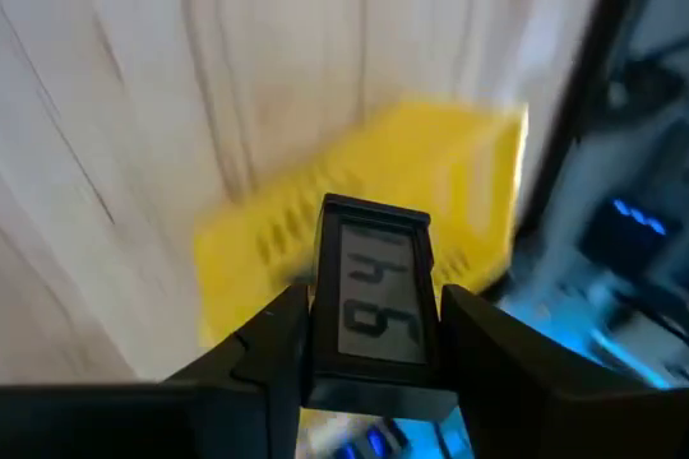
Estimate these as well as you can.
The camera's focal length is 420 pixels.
The gap from the gripper tips to the small black digital clock at x=378, y=376 is around 2.6cm.
